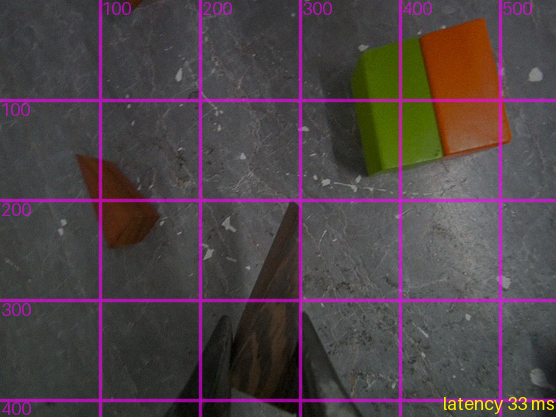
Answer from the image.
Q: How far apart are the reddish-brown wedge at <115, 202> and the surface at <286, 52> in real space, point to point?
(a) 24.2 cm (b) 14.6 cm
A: (b)
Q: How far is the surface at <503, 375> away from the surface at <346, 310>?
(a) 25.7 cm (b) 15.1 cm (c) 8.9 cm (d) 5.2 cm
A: (c)
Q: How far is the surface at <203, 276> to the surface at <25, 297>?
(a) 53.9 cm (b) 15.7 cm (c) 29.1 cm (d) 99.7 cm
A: (b)
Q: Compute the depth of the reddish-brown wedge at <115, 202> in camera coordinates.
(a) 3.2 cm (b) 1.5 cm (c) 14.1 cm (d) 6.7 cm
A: (c)
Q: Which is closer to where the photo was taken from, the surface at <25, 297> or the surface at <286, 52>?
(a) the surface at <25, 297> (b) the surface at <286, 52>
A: (b)
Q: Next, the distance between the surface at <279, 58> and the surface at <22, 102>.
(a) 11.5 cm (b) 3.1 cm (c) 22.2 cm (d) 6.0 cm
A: (c)
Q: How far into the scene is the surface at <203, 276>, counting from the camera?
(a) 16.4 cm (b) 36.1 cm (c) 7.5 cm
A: (a)
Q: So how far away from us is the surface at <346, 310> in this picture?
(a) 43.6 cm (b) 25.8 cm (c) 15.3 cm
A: (c)
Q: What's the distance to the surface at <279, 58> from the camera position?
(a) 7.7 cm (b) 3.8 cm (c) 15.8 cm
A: (c)
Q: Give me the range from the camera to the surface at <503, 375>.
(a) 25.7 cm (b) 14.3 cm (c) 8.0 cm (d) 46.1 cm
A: (b)
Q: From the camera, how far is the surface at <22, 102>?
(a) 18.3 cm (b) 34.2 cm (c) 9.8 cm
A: (a)
